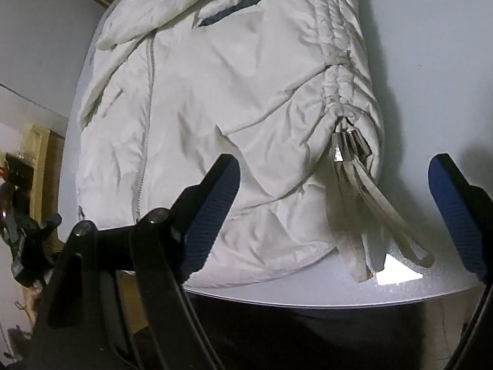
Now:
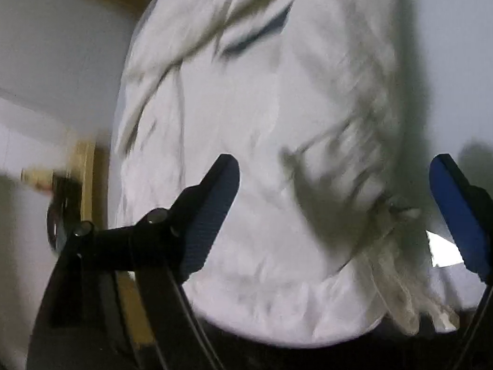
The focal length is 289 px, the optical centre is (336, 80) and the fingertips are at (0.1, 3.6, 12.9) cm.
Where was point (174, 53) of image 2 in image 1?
[155, 22]
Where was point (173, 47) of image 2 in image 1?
[155, 17]
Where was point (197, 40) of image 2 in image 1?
[180, 10]
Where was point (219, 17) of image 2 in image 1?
out of view
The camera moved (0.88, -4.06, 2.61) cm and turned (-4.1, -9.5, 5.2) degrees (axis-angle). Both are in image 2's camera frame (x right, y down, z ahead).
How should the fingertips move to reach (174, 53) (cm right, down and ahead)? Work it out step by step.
Match in image 1: (155, 22)
Lens distortion: too large to triangulate
Estimated depth ≈ 28.9 cm
Right of the camera ≈ -18.4 cm
Down from the camera ≈ -3.1 cm
From the fingertips = (right, down, depth) - fingertips = (-18.4, -3.1, 28.9) - (0.1, 3.6, 12.9) = (-18.5, -6.7, 16.0) cm
Is that point where the fingertips would close? no
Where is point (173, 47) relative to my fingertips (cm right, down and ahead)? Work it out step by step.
Match in image 1: (155, 17)
Lens distortion: too large to triangulate
Estimated depth ≈ 28.8 cm
Right of the camera ≈ -18.5 cm
Down from the camera ≈ -3.8 cm
From the fingertips = (right, down, depth) - fingertips = (-18.5, -3.8, 28.8) - (0.1, 3.6, 12.9) = (-18.6, -7.4, 15.9) cm
Is that point where the fingertips would close? no
